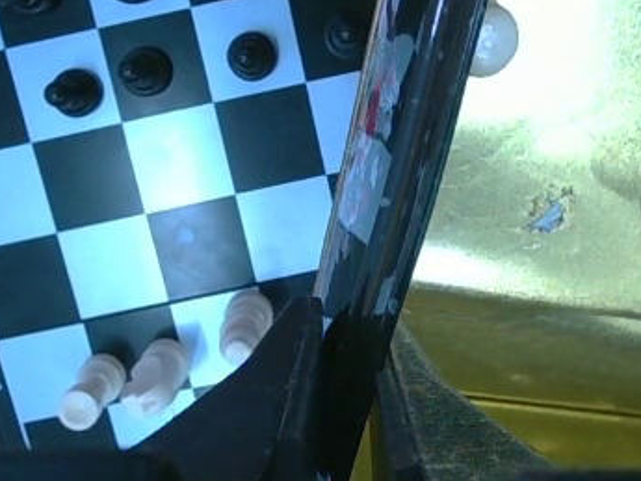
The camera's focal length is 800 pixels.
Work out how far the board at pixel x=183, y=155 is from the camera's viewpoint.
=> Around 27.1 centimeters.
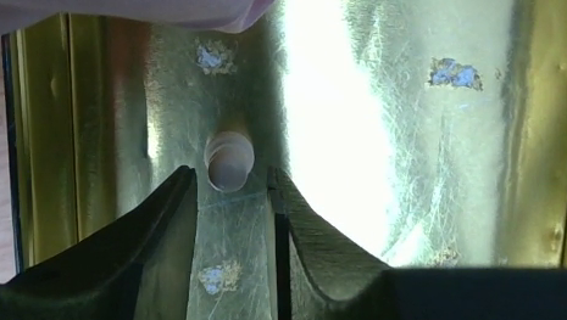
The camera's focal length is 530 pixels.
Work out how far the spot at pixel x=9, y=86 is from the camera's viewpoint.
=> Around 11.2 centimeters.
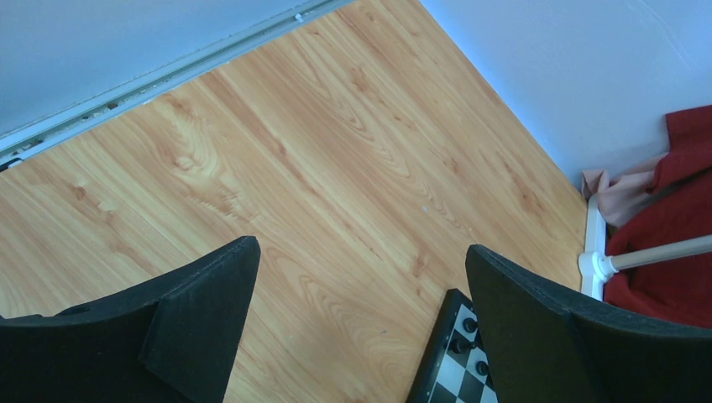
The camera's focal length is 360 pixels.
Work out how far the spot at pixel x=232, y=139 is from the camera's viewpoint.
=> Around 36.8 centimeters.
